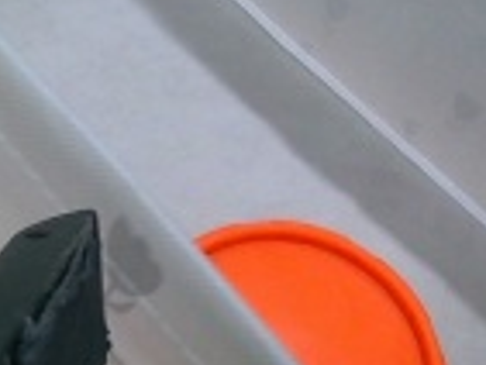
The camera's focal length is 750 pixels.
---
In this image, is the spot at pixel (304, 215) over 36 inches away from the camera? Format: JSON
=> {"answer": false}
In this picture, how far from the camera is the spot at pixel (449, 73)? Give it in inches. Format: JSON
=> {"answer_in": 16.6}
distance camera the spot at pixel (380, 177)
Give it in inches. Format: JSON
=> {"answer_in": 17.4}
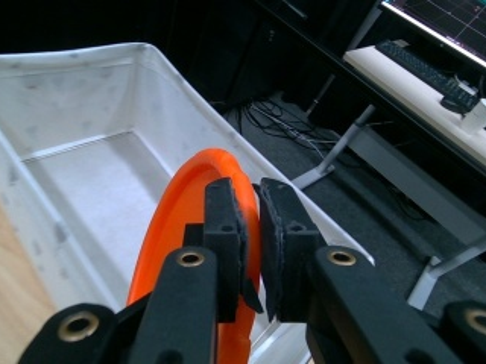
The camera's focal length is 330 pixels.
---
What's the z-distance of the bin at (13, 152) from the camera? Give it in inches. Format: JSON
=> {"answer_in": 11.7}
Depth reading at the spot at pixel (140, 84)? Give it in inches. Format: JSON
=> {"answer_in": 22.3}
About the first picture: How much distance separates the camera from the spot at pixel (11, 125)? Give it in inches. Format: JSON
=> {"answer_in": 7.2}
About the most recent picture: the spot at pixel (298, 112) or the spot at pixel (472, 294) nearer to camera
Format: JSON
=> {"answer": "spot at pixel (472, 294)"}
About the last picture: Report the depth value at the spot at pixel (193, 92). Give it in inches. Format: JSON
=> {"answer_in": 19.8}
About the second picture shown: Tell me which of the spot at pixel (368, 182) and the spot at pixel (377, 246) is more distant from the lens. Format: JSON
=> {"answer": "spot at pixel (368, 182)"}
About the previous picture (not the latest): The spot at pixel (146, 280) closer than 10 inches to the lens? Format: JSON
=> {"answer": true}
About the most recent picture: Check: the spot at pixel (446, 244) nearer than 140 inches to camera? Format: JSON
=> {"answer": true}
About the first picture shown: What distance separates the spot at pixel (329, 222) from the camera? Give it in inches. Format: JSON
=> {"answer_in": 16.3}
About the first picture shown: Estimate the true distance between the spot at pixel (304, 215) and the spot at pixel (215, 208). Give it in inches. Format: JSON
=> {"answer_in": 2.0}
